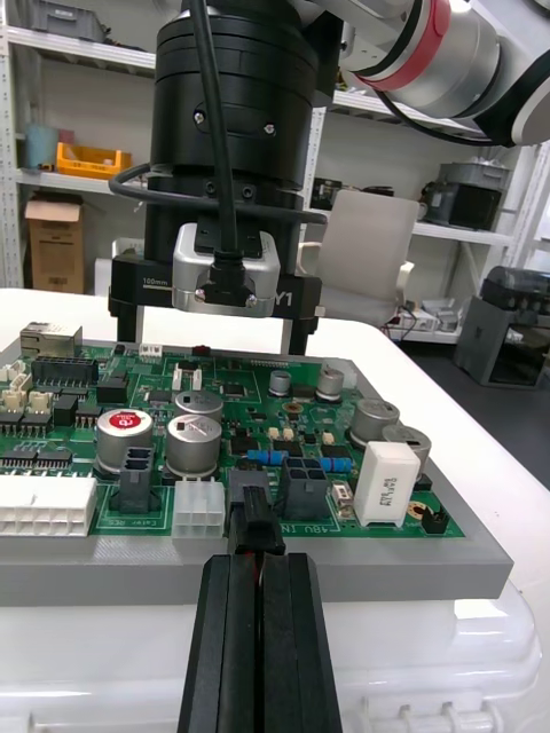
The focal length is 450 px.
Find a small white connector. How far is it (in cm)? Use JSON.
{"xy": [22, 505], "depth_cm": 11.5}
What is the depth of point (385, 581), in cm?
12.8
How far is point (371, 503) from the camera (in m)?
0.136
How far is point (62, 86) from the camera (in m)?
2.472
